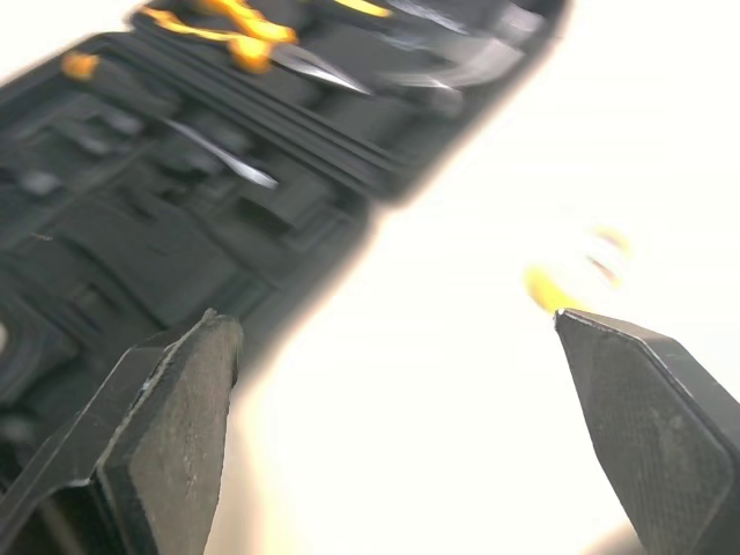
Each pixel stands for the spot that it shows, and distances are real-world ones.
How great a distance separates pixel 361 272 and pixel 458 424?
0.244ft

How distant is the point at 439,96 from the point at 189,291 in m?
0.159

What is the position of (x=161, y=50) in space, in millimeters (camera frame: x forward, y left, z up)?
(272, 125, 139)

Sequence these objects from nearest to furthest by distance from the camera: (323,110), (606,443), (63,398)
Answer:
1. (606,443)
2. (63,398)
3. (323,110)

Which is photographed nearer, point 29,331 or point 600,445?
point 600,445

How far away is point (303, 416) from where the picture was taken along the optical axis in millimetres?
166

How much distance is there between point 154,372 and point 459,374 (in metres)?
0.125

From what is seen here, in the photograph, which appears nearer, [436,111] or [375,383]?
[375,383]

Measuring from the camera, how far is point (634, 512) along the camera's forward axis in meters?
0.073

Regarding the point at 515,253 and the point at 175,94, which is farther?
the point at 175,94

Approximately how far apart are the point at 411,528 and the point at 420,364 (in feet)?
0.183

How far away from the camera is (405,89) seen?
0.789 feet

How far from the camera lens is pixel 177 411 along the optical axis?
6.5 cm

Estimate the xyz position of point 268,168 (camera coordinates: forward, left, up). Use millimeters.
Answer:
(218, 48, 54)

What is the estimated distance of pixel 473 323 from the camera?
0.181 meters

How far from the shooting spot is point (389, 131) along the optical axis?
0.738ft

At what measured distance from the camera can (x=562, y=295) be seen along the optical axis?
184mm

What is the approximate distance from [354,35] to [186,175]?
0.434 feet

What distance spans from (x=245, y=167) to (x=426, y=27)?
0.464ft

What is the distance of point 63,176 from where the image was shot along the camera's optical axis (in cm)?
23.4

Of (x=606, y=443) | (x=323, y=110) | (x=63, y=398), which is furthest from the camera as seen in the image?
(x=323, y=110)

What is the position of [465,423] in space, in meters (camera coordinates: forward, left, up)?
(0.160, -0.034, -0.050)

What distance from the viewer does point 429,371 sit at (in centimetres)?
17.2
